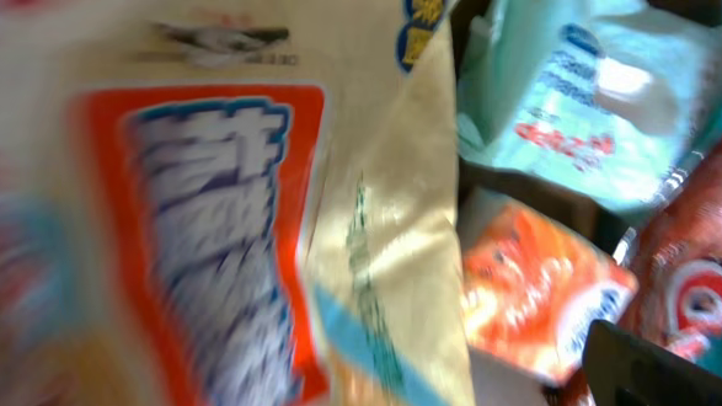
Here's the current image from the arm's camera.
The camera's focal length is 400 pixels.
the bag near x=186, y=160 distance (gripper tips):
61 millimetres
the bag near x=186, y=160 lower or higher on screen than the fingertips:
higher
